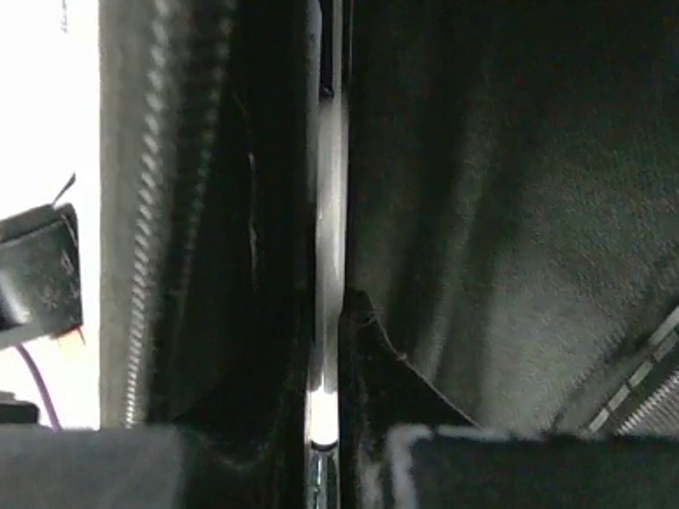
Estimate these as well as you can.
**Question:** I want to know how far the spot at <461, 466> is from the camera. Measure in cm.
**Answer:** about 3.3 centimeters

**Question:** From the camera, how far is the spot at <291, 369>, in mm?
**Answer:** about 98 millimeters

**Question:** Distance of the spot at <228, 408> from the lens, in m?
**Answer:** about 0.084 meters

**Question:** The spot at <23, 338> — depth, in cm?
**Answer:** about 45.4 centimeters

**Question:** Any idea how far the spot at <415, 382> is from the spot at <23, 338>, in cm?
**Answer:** about 42.4 centimeters

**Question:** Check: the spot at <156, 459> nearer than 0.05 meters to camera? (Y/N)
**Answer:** Y

